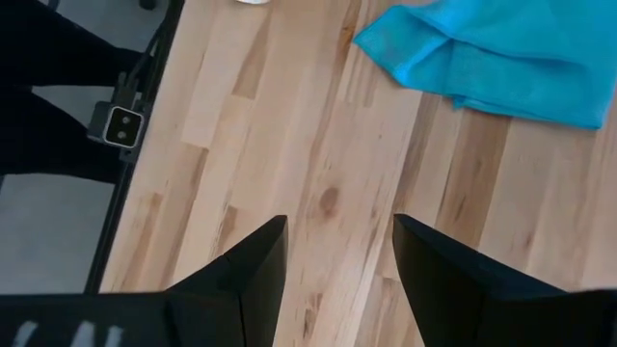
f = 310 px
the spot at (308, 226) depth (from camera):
33.8 cm.
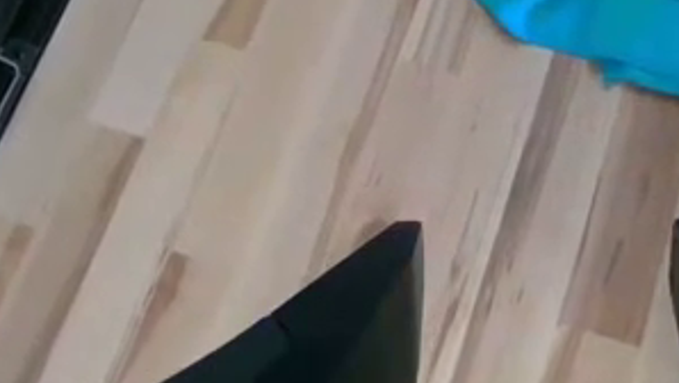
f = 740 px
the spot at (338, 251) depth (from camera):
42.2 cm.
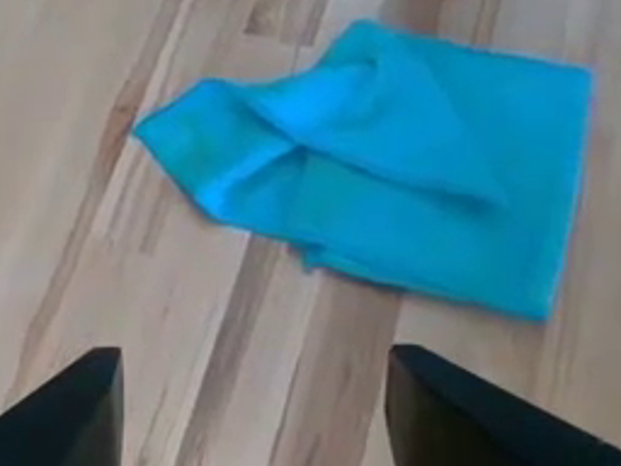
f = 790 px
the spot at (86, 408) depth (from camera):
8.1 cm.
